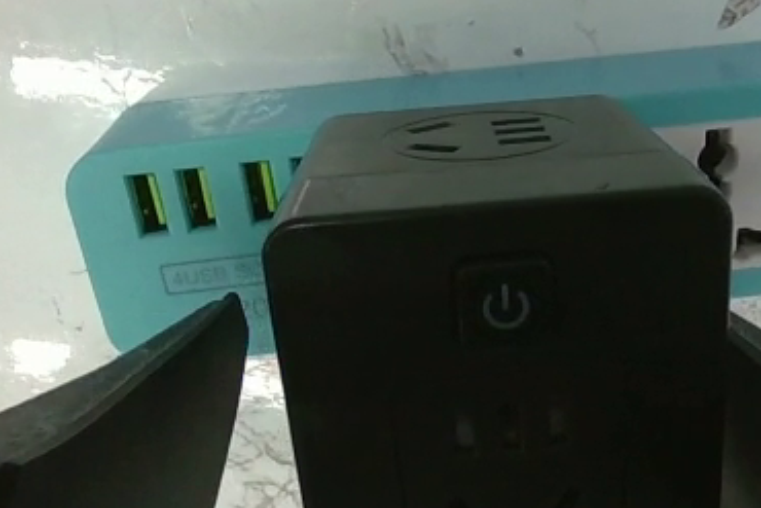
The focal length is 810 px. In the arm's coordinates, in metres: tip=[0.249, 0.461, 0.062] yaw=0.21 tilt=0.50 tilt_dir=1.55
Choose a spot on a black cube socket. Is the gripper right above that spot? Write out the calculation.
Black cube socket: pixel (500, 276)
Going straight down, the gripper lands at: (461, 323)
Gap right in the image ≈ 0.000 m
Gap up in the image ≈ 0.031 m
Image right, in the arm's axes = (cos(yaw), sin(yaw)) = (cos(0.21), sin(0.21)) = (0.978, 0.208)
Image up, in the arm's axes = (-sin(yaw), cos(yaw)) = (-0.208, 0.978)
Move = gap right · image right + gap up · image up = 0.000 · (0.978, 0.208) + 0.031 · (-0.208, 0.978) = (-0.006, 0.030) m
Goal = tip + move = (0.249, 0.461) + (-0.006, 0.030) = (0.243, 0.491) m
Distance to move = √((-0.006)² + 0.030²) = 0.031 m
Lined up (within 0.02 m)? 0.031 ≥ 0.02, so no
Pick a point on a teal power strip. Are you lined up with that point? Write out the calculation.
Teal power strip: pixel (175, 194)
Going straight down, the gripper lands at: (461, 323)
Gap right in the image ≈ -0.052 m
Gap up in the image ≈ 0.020 m
Image right, in the arm's axes = (cos(yaw), sin(yaw)) = (cos(0.21), sin(0.21)) = (0.978, 0.208)
Image up, in the arm's axes = (-sin(yaw), cos(yaw)) = (-0.208, 0.978)
Move = gap right · image right + gap up · image up = -0.052 · (0.978, 0.208) + 0.020 · (-0.208, 0.978) = (-0.055, 0.009) m
Goal = tip + move = (0.249, 0.461) + (-0.055, 0.009) = (0.194, 0.470) m
Distance to move = √((-0.055)² + 0.009²) = 0.056 m
Lined up (within 0.02 m)? 0.056 ≥ 0.02, so no
